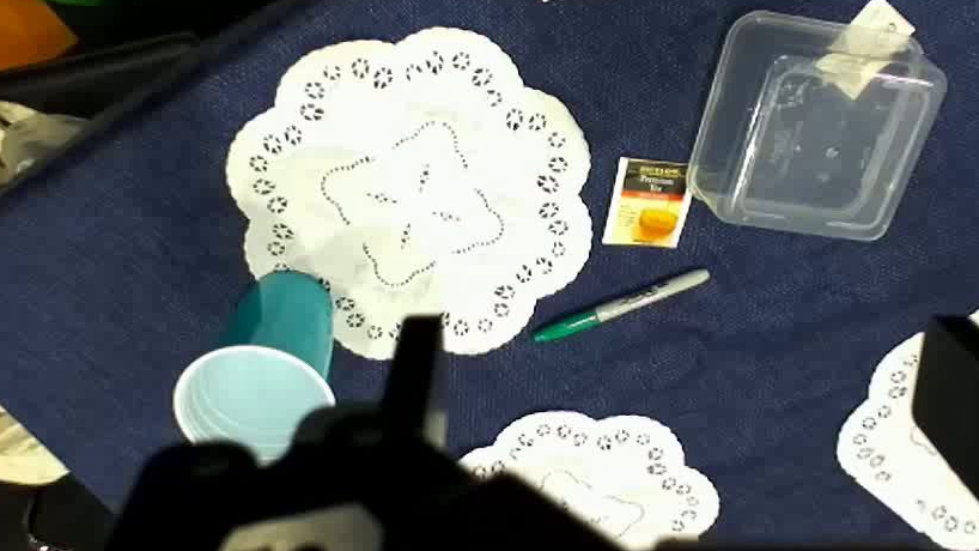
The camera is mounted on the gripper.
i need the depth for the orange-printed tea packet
Around 61.0 cm.
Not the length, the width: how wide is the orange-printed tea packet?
Around 5.5 cm.
